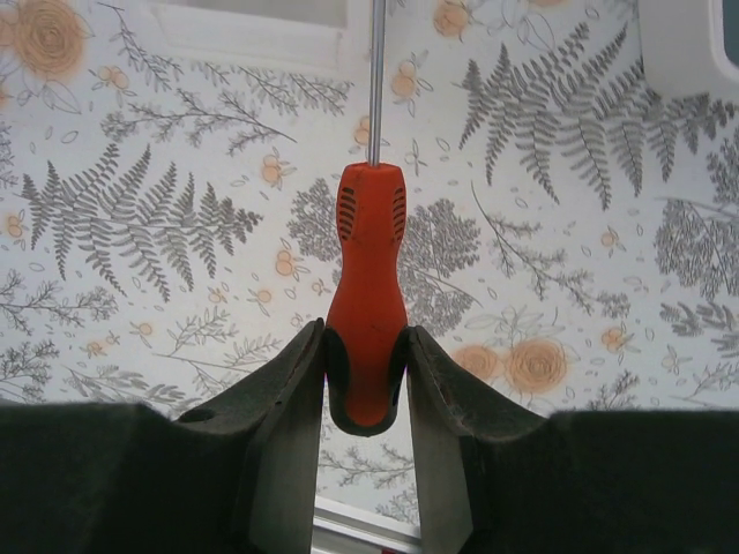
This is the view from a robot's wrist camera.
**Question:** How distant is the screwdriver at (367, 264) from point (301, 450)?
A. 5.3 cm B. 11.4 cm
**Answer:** A

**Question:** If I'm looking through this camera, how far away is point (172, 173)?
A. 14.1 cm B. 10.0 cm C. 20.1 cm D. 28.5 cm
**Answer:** D

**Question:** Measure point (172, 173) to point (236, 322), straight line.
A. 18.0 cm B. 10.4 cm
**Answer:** B

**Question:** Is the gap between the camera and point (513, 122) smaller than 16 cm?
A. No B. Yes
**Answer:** A

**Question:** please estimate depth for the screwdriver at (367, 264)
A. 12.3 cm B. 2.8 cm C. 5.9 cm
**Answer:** A

